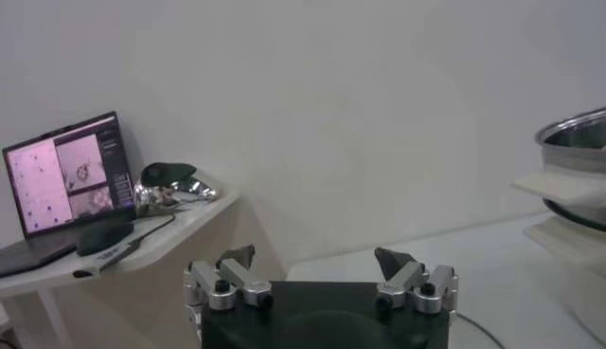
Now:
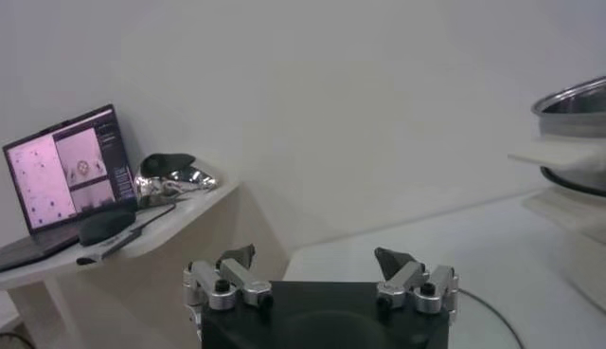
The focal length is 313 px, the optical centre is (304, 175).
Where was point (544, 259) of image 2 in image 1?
[544, 285]
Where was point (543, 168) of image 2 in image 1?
[546, 200]
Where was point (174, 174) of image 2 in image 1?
[174, 184]
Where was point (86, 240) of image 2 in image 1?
[83, 250]
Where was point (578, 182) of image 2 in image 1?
[580, 215]
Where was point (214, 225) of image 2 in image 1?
[212, 235]
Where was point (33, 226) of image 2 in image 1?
[29, 230]
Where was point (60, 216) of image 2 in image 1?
[56, 221]
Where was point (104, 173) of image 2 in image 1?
[104, 179]
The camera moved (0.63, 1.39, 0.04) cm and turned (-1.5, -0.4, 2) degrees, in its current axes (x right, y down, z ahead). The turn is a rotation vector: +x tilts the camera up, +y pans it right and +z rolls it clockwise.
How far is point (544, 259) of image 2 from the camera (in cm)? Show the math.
Same point in image 1: (544, 285)
Lens distortion: small
Without the rotation = (544, 285) rotated by (1.5, 0.4, -2) degrees = (549, 268)
Disparity in y = 268 - 259 = 9 px, too small to triangulate
Depth by eye: about 43.7 cm
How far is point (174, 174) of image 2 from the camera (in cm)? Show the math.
Same point in image 1: (174, 184)
Lens distortion: small
Without the rotation = (174, 184) rotated by (1.5, 0.4, -2) degrees = (177, 180)
Disparity in y = 180 - 174 = 6 px, too small to triangulate
Depth by eye: about 67.8 cm
